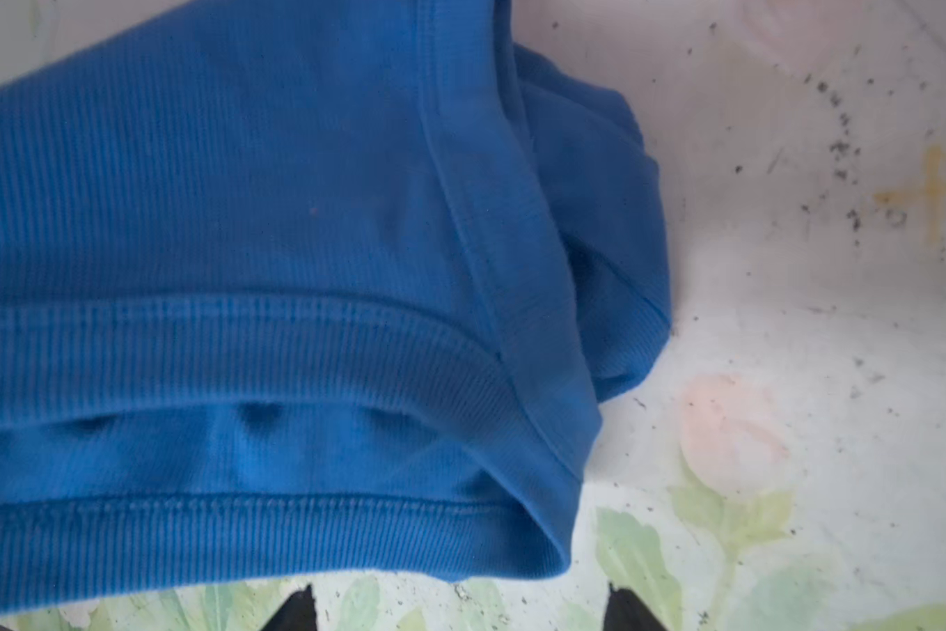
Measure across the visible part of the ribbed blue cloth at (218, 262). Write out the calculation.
Real size ≈ 14.5 cm
Edge pixels: (193, 1), (248, 576)
Apparent size = √((248 - 193)² + (576 - 1)²) = 578 px
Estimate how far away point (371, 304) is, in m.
0.11
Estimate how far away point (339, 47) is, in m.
0.14
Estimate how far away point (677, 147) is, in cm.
16.4
